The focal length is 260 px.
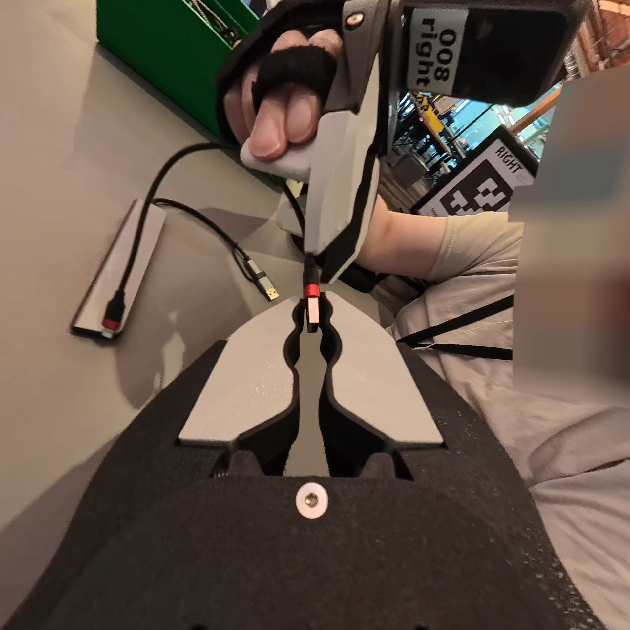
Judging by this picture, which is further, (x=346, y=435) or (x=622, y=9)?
(x=622, y=9)

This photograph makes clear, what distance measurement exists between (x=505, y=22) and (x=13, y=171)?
32.6 cm

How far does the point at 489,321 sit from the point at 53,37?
60.8 cm

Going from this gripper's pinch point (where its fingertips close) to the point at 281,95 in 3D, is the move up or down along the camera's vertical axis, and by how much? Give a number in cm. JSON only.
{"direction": "up", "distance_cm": 9.3}

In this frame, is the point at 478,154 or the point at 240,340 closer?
the point at 240,340

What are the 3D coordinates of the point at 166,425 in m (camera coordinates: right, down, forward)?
(-0.037, 0.028, 0.066)

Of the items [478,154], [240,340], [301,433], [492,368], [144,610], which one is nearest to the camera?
[144,610]

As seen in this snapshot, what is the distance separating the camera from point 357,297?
0.441m

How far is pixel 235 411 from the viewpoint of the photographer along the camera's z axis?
70 mm

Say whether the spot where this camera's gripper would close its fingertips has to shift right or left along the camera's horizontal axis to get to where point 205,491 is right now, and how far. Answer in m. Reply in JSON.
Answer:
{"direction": "left", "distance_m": 0.020}

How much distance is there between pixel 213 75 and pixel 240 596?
45.3 cm

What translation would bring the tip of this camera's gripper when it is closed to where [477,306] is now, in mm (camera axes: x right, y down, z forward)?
(241, -4, 246)

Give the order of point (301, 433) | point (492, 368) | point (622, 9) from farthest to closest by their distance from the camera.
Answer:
point (622, 9), point (492, 368), point (301, 433)

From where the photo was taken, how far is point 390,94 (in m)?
0.141

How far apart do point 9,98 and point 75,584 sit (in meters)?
0.358

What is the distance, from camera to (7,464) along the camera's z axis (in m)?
0.136

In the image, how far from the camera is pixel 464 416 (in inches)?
2.74

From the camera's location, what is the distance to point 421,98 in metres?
3.788

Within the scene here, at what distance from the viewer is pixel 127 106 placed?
0.985 ft

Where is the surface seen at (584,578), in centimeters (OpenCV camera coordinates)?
(21.8, 21.4, 21.4)

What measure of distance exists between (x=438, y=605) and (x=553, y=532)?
1.047 ft

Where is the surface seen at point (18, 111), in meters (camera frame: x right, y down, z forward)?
(-0.246, -0.169, 0.219)

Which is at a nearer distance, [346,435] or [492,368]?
[346,435]

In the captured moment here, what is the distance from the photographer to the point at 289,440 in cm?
7.6

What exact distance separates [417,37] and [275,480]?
8.87 inches

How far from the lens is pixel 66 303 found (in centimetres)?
18.2

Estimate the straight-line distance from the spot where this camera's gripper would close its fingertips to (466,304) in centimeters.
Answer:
34.3
